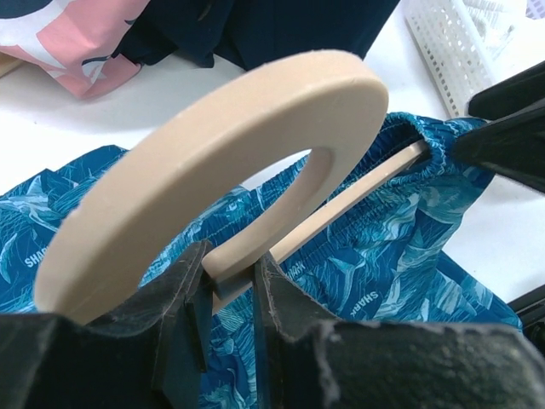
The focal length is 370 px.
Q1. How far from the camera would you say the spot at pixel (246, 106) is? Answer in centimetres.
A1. 6.3

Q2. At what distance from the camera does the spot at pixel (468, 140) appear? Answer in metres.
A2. 0.197

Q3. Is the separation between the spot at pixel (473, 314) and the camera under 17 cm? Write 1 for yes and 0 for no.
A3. 0

